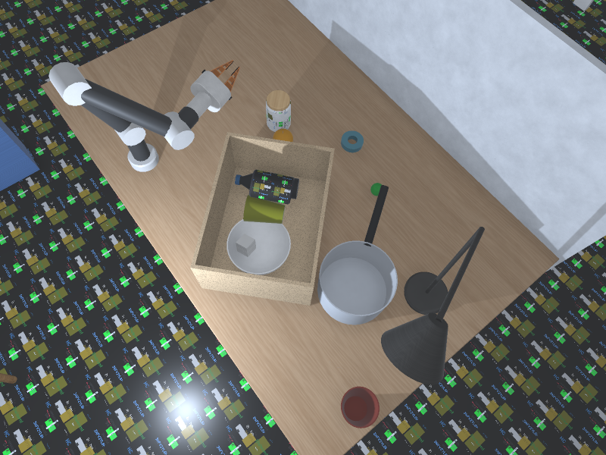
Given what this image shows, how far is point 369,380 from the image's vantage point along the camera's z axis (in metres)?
1.163

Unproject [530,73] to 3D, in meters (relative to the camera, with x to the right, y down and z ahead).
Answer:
(0.527, -0.355, 1.053)

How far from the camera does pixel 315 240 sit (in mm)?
1312

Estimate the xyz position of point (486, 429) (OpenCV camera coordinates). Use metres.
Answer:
(0.694, 0.762, 1.716)

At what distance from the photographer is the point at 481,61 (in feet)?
3.763

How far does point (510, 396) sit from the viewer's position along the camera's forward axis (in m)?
1.768

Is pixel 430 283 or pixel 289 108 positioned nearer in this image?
pixel 430 283

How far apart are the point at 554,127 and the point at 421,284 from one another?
50.9 cm

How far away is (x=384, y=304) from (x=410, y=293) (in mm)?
81

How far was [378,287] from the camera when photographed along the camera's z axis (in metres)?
1.262

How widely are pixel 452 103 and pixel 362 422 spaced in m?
0.904

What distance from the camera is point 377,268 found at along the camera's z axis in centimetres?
127.5

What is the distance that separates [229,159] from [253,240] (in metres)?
0.242

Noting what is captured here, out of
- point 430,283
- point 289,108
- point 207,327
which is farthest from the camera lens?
point 207,327

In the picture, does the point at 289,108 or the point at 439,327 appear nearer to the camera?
the point at 439,327

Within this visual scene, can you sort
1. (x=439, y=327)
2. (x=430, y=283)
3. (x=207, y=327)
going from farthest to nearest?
1. (x=207, y=327)
2. (x=430, y=283)
3. (x=439, y=327)

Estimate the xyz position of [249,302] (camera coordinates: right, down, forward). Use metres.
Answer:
(-0.145, 0.203, 1.235)

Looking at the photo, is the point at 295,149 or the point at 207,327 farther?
the point at 207,327

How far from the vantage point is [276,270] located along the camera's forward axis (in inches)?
50.06

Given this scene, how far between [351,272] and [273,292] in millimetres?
241

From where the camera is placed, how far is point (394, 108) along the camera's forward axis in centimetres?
152.3

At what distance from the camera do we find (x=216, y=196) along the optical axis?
3.949 ft

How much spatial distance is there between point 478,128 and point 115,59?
1212 mm
